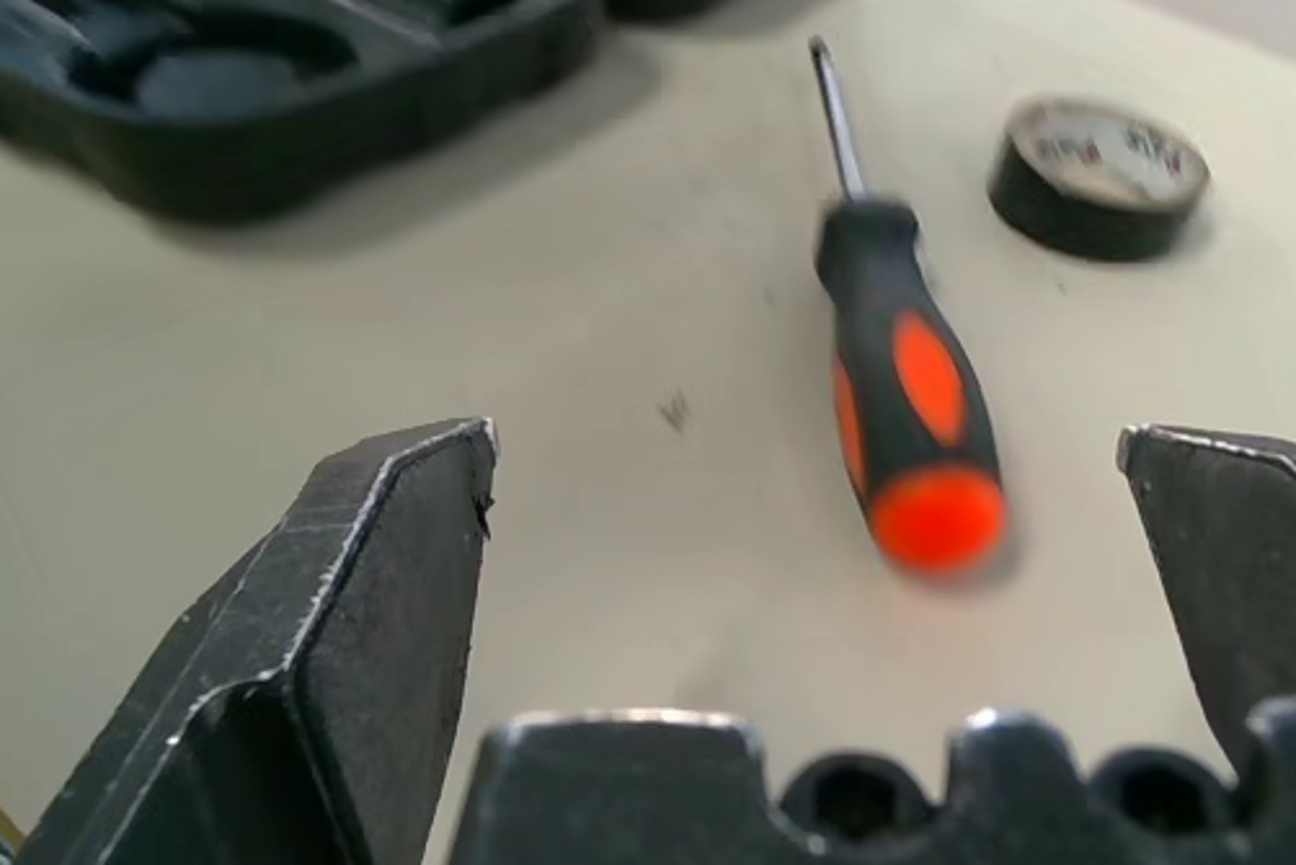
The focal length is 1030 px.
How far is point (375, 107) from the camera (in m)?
0.230
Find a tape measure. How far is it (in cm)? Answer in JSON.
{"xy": [1098, 182], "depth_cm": 24.3}
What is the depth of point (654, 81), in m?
0.275
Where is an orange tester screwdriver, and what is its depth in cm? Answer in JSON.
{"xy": [920, 453], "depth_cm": 17.5}
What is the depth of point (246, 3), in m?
0.240
